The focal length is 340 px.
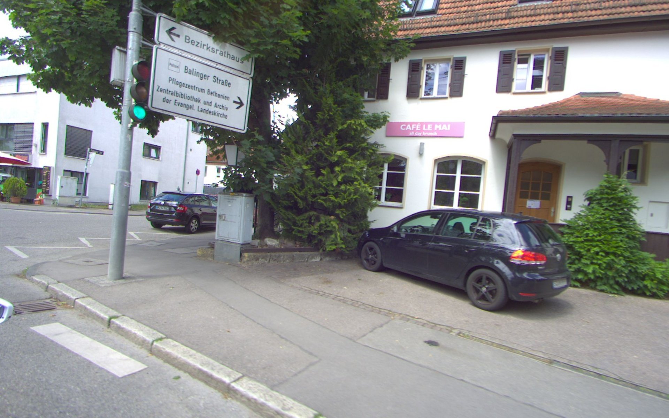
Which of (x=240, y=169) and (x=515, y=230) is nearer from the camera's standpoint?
(x=515, y=230)

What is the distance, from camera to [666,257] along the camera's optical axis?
680 centimetres

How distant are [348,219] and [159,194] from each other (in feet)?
70.4

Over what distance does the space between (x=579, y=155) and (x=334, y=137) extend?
20.6 ft

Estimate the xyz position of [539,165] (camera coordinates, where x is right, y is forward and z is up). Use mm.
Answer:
(5382, 9089, 1348)

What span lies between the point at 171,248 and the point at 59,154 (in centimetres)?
1553

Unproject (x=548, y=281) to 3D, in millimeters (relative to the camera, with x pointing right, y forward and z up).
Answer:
(3065, 4959, -873)

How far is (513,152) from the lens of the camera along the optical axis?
7.90m

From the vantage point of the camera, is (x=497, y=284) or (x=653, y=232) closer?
(x=497, y=284)

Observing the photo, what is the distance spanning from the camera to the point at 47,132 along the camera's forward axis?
19.6 m

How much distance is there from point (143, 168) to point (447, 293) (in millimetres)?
23650

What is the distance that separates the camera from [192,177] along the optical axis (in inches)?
1092

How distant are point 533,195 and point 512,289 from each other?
16.9ft

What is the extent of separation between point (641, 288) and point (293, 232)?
7114mm

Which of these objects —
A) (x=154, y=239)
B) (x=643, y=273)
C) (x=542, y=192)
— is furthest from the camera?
(x=154, y=239)

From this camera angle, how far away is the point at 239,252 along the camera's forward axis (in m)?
6.86

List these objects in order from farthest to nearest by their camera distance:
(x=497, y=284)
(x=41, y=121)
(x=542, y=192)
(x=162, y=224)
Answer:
(x=41, y=121) → (x=162, y=224) → (x=542, y=192) → (x=497, y=284)

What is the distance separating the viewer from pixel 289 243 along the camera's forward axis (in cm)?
785

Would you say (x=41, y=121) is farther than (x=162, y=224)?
Yes

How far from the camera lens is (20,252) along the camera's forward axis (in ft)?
22.9

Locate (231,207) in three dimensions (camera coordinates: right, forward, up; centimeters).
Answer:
(-214, 700, 21)

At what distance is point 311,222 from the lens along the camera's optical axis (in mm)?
8131

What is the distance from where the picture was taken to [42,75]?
264 inches
